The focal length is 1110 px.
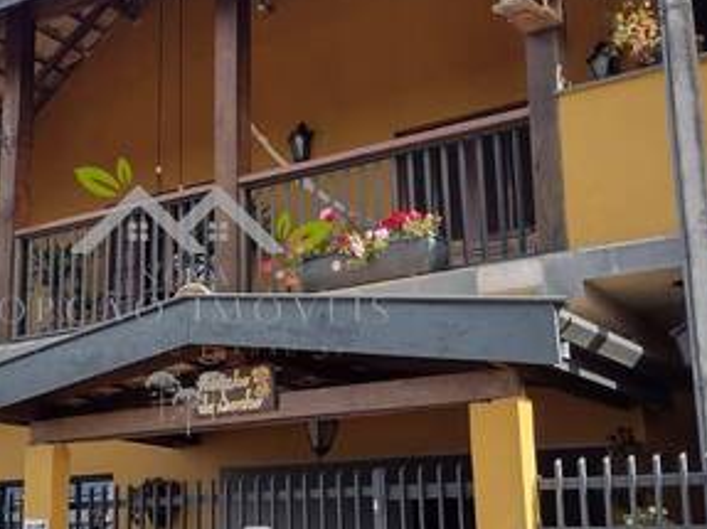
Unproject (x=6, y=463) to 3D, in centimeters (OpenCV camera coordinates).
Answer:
(-334, 193, 1035)

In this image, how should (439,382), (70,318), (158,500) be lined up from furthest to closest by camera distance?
(70,318) → (158,500) → (439,382)

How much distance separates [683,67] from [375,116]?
5.27 m

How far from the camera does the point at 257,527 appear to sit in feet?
21.8

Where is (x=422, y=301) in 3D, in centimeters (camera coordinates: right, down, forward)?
(35, 19, 587)

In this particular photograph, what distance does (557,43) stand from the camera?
7.94 m

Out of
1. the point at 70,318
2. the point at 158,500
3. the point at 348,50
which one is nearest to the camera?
the point at 158,500

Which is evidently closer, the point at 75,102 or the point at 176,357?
the point at 176,357

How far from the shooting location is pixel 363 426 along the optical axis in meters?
8.95

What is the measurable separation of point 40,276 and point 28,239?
0.37 meters

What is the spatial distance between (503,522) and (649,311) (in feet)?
8.96

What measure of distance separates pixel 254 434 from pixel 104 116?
5.33 meters

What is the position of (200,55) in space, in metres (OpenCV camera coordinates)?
(-1.72, -2.36, 12.49)

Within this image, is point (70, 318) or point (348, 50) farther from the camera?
point (348, 50)

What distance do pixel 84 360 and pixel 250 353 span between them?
1.00 meters

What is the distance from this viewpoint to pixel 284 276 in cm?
827

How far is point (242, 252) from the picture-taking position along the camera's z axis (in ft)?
28.1

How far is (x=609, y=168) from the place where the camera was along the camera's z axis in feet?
24.3

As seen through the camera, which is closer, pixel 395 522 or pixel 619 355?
pixel 619 355

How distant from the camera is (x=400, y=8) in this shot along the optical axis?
11.4 metres

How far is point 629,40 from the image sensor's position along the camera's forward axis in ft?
25.9

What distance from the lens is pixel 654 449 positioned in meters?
8.31

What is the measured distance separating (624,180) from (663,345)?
145cm
